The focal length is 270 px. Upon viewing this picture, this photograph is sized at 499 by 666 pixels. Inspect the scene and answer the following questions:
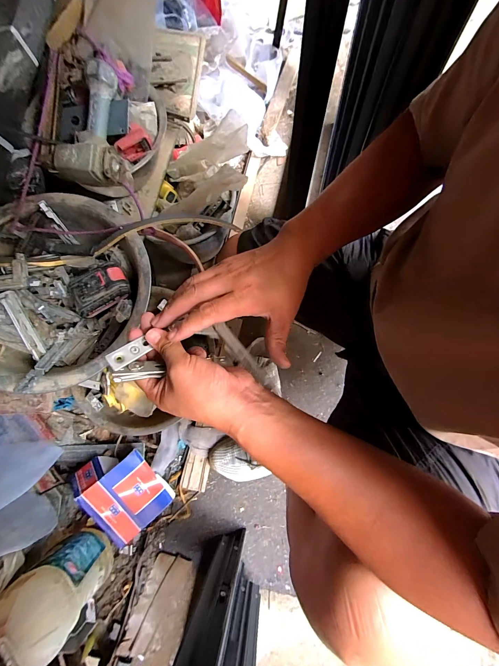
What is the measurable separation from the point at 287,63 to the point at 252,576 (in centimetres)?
167.9

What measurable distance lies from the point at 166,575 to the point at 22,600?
1.157ft

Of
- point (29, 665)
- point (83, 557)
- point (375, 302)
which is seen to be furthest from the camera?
point (83, 557)

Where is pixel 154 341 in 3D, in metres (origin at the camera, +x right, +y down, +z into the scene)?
(-0.111, 0.008, 0.298)

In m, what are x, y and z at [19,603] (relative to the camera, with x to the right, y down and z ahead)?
(-0.418, 0.485, 0.463)

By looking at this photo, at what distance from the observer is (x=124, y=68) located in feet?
1.591

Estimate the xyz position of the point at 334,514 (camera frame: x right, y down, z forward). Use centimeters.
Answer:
(7.2, 16.0, 25.5)

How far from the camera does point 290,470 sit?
0.857ft

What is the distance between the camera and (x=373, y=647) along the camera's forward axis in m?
0.262

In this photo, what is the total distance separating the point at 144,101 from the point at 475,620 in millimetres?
901

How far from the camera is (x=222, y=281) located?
11.71 inches

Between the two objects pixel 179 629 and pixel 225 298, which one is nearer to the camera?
pixel 225 298

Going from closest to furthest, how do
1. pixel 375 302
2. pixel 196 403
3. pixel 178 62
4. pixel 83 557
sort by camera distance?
1. pixel 196 403
2. pixel 375 302
3. pixel 83 557
4. pixel 178 62

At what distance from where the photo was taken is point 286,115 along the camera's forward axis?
1028 mm

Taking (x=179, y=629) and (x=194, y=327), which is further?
(x=179, y=629)

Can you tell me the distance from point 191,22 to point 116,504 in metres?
1.472

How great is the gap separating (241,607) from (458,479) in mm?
579

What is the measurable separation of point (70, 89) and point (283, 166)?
2.298ft

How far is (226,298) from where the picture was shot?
290 mm

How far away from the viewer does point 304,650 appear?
0.763 metres

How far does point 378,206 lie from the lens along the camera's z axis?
0.376 meters

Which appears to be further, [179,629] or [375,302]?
[179,629]

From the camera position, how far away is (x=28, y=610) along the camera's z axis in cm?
46.4
